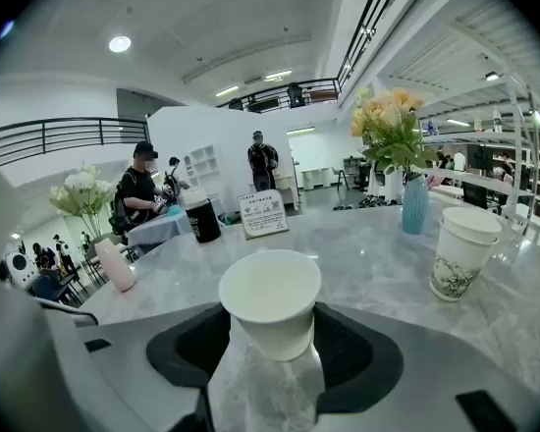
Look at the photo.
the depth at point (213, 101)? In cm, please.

439.5cm

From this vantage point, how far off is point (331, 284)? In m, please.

0.185m

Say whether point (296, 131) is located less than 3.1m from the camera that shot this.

no

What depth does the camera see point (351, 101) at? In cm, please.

306.3cm

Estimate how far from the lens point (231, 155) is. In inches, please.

131.5in

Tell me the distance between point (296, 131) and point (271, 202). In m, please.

5.087m

